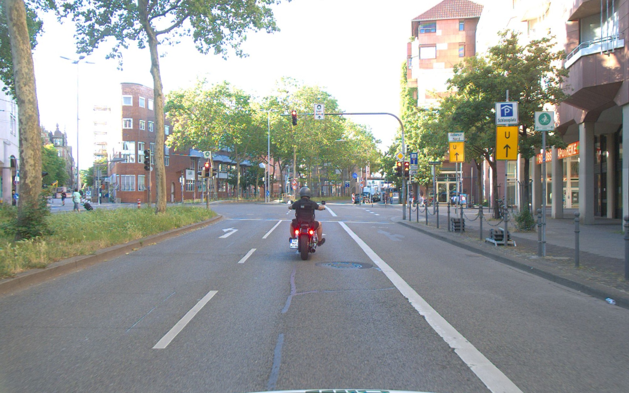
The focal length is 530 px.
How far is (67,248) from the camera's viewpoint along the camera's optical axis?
449 inches

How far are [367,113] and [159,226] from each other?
16.1 m

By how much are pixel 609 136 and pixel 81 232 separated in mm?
25426

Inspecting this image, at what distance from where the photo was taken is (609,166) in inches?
1077

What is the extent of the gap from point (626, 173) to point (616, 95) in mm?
2744

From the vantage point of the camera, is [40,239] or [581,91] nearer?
[40,239]

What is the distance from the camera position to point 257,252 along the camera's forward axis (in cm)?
1328

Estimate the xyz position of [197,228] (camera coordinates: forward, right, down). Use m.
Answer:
(21.31, -4.92, 1.34)

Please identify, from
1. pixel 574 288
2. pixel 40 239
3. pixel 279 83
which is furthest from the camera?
pixel 279 83

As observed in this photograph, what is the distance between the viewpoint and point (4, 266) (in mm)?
8508

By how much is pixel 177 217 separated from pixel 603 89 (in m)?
16.2

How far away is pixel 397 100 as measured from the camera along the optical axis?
73747 millimetres

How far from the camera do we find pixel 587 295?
27.2ft

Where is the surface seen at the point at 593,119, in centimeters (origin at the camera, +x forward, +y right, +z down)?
(2237, 1159, -296)

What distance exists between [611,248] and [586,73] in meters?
8.46

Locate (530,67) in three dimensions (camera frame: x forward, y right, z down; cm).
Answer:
(1886, 754, -429)

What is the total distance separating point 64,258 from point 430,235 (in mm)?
12668

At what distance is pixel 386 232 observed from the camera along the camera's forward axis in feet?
65.4

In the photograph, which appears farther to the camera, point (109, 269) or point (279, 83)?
point (279, 83)

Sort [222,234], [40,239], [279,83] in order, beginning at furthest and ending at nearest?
[279,83], [222,234], [40,239]

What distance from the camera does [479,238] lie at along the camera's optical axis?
1627 centimetres

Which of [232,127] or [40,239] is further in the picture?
[232,127]

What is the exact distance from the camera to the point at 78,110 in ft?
123
